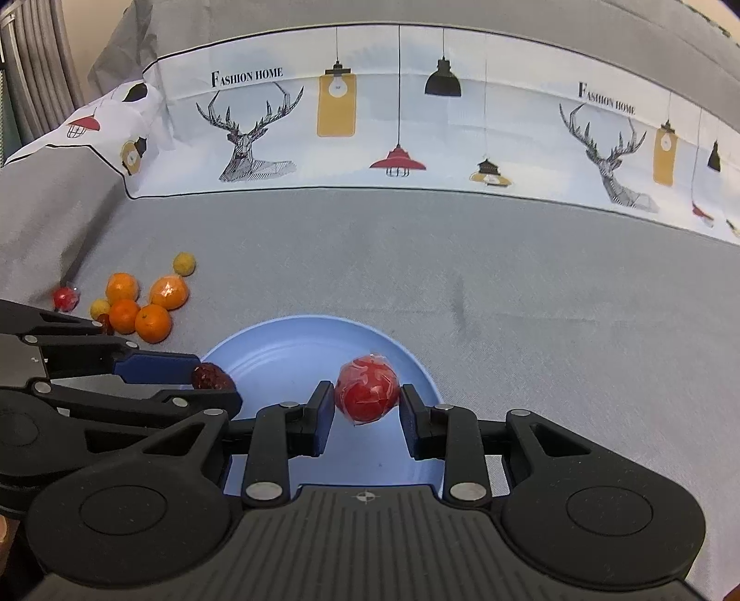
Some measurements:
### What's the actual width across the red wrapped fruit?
0.027 m.

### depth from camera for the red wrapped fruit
0.132 m.

